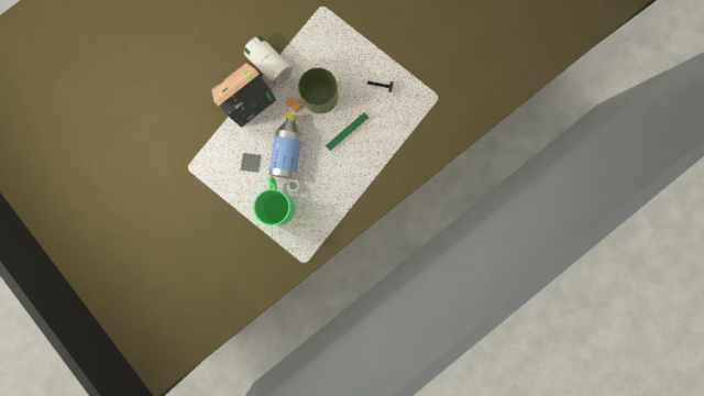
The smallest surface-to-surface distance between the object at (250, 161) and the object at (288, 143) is 0.042 m.
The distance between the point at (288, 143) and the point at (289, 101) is 0.134 m.
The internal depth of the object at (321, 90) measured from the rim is 0.077 m.
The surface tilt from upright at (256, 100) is 1 deg.
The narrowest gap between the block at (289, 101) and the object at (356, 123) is 0.122 m.
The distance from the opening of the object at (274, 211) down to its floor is 0.106 m.
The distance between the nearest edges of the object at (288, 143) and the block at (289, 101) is 0.017 m.
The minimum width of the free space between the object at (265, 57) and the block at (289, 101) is 0.041 m.
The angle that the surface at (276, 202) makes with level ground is 1 deg.
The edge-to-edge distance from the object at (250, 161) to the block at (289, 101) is 0.148 m.
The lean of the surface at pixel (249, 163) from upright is 90 deg.
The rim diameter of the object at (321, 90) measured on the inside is 0.096 m.
